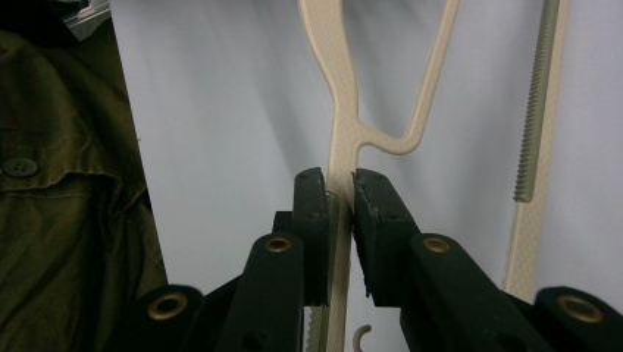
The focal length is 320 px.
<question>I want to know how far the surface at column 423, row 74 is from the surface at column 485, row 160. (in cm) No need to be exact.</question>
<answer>6 cm</answer>
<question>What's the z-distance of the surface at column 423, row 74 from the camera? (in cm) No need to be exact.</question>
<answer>18 cm</answer>
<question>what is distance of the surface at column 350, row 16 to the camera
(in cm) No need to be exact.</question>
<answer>21 cm</answer>
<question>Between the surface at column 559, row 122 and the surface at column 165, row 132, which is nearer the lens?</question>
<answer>The surface at column 559, row 122</answer>
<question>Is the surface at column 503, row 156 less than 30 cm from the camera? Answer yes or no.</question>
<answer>Yes</answer>
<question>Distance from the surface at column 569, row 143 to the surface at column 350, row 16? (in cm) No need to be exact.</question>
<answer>14 cm</answer>
